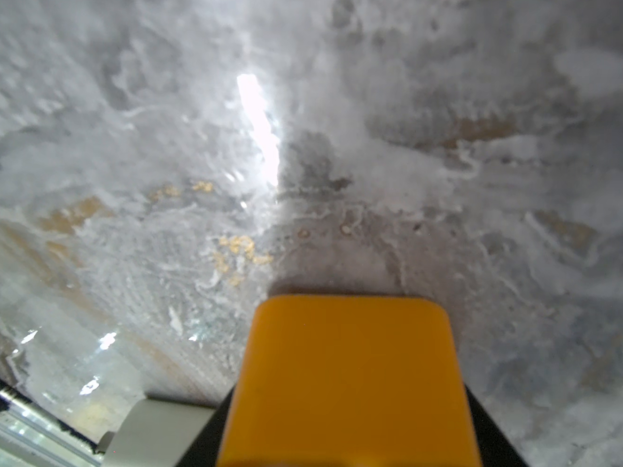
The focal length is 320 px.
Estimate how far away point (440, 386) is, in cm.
6.0
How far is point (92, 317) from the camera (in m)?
0.098
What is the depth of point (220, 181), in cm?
6.2
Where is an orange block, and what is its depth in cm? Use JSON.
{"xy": [348, 430], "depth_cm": 5.6}
